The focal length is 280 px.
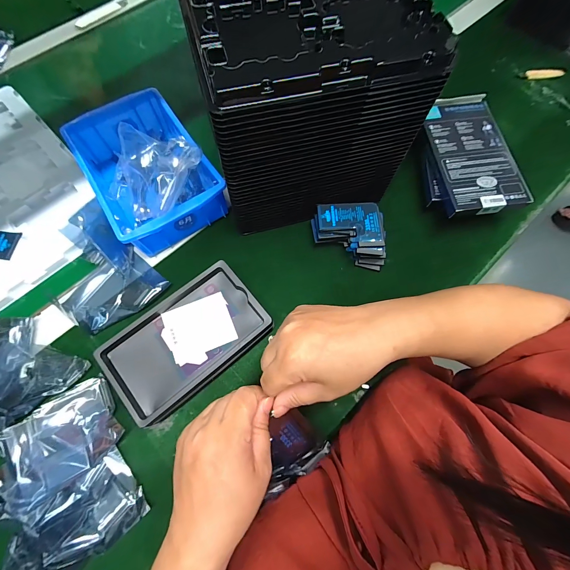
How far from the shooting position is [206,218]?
36.1cm

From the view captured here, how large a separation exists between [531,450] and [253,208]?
0.342m

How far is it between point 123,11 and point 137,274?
0.533m

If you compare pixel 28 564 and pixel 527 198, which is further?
pixel 527 198

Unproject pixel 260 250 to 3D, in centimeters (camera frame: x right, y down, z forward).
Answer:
(-3.2, -4.5, 36.8)

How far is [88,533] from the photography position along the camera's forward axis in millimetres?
267

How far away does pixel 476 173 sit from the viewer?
346 mm

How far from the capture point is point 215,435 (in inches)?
7.78

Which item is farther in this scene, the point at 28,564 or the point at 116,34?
the point at 116,34

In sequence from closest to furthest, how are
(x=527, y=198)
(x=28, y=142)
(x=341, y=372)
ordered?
1. (x=341, y=372)
2. (x=527, y=198)
3. (x=28, y=142)

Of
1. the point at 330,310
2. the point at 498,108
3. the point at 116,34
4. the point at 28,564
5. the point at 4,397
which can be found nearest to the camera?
the point at 330,310

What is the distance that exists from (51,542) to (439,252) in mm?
514

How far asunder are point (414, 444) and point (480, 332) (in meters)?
0.111

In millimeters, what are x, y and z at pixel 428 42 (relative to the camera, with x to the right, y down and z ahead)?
(113, -190, 221)

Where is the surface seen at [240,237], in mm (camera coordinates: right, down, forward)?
(-59, -64, 374)

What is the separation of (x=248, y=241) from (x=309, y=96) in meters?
0.188

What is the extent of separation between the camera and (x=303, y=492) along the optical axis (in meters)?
0.239

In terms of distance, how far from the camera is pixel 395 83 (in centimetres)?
23.1

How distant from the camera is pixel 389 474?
211 millimetres

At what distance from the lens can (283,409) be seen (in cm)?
23.4

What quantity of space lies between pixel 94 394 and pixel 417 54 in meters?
0.439

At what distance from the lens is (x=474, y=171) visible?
1.137 feet

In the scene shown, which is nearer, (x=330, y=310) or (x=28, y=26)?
(x=330, y=310)
